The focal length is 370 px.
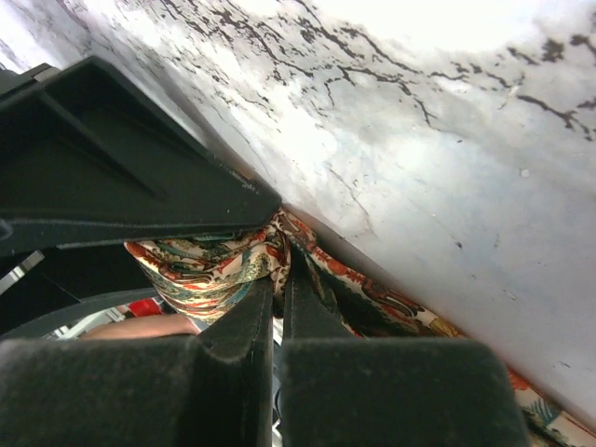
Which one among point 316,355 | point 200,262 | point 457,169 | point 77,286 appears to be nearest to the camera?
point 316,355

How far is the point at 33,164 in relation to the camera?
113 mm

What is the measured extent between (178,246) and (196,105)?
5.1 cm

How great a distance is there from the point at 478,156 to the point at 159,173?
98mm

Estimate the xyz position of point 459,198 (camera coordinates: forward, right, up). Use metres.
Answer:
(0.074, 0.032, 0.005)

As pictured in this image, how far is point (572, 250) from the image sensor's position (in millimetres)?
64

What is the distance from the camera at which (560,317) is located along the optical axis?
75 millimetres

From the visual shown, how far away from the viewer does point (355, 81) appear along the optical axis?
74 mm

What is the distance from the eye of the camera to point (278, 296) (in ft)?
0.354

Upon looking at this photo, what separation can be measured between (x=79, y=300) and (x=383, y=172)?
0.421 ft

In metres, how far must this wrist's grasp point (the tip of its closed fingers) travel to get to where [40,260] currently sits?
0.103

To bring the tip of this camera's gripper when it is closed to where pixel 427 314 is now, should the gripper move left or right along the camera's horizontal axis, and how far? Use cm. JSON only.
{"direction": "right", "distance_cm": 4.4}

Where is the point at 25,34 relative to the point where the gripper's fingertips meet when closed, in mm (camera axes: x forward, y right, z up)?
(93, -178, 147)

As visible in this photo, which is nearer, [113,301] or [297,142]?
[297,142]

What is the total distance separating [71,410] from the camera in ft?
0.100

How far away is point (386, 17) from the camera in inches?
2.38

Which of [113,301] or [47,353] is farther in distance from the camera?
[113,301]

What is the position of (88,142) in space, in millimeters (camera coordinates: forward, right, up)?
(117, -68, 27)

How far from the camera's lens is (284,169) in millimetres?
116

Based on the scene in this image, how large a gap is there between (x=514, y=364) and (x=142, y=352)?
0.098m

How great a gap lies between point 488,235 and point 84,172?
4.60 inches

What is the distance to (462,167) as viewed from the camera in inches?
2.71

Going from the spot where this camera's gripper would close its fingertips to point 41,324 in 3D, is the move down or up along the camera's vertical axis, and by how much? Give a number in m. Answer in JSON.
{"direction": "down", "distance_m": 0.019}

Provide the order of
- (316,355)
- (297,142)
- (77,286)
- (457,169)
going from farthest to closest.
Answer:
(77,286) > (297,142) > (457,169) > (316,355)

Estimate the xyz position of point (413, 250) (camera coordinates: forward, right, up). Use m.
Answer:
(0.096, 0.030, -0.006)

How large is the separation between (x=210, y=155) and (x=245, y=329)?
0.070 meters

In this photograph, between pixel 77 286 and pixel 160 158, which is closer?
pixel 160 158
